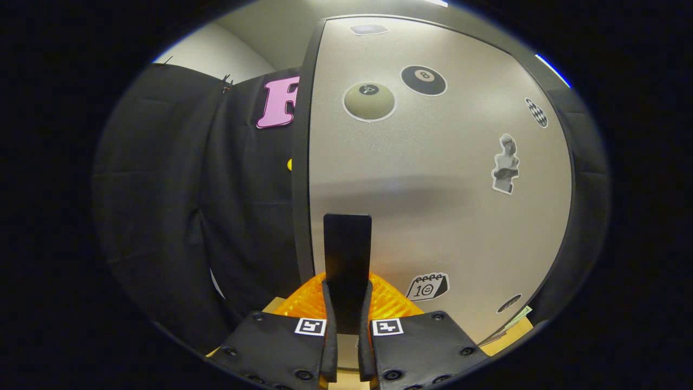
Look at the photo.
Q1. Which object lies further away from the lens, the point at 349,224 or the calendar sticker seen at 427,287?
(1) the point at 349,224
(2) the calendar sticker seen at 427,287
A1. (2)

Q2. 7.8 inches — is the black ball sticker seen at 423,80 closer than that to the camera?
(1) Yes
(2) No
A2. (1)

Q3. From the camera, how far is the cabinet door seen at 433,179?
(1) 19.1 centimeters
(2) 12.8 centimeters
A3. (2)

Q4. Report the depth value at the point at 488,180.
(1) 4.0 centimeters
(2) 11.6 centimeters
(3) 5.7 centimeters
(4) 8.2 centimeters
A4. (2)

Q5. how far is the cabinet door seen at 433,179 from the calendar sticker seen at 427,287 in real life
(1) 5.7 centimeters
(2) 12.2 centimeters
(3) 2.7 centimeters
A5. (2)

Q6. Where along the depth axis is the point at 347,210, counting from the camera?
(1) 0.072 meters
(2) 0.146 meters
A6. (2)

